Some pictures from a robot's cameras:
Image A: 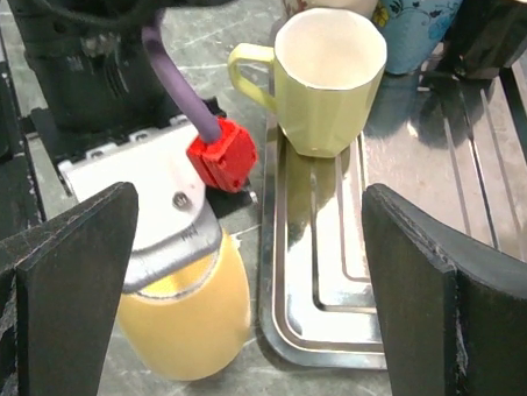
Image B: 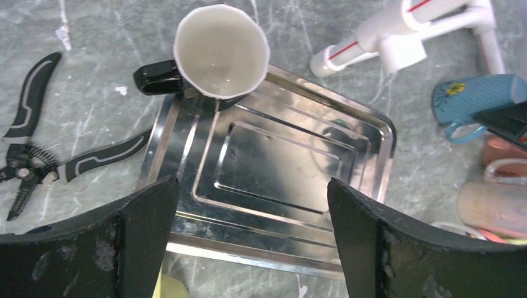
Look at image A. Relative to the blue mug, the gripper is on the left.
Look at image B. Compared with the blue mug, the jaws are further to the left in the image.
